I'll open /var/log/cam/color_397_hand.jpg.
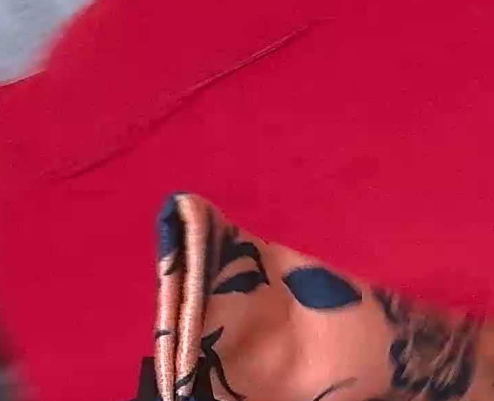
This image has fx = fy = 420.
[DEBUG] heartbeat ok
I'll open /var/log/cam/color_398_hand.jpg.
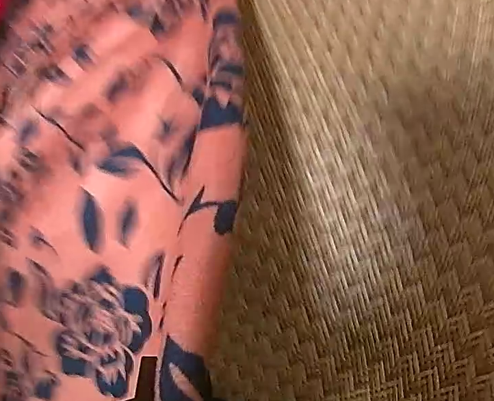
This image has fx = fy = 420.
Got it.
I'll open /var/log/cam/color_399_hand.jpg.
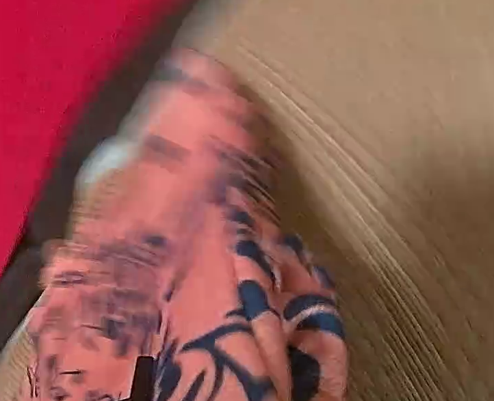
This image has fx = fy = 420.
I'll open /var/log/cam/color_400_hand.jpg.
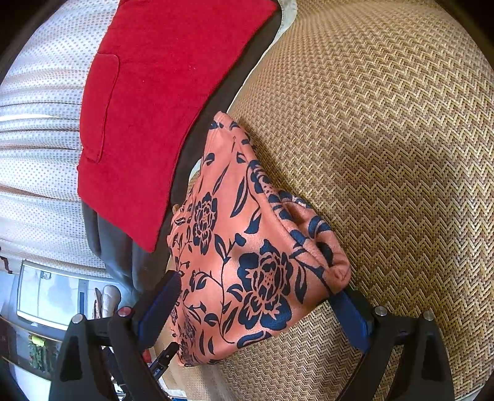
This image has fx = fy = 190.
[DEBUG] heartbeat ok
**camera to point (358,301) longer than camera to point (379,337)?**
Yes.

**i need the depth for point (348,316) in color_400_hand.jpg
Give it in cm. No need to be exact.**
7 cm.

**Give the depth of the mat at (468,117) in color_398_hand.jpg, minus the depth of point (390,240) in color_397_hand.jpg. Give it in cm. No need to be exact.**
-28 cm.

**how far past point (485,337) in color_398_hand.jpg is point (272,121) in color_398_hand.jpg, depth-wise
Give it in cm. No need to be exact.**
7 cm.

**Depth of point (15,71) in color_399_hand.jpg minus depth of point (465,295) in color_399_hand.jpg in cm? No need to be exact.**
26 cm.

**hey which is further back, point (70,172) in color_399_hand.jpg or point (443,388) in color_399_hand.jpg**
Point (70,172) in color_399_hand.jpg.

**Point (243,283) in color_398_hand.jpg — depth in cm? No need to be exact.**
18 cm.

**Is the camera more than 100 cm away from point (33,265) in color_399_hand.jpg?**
No.

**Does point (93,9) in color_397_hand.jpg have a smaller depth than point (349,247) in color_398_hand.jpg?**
No.

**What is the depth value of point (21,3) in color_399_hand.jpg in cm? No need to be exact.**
38 cm.

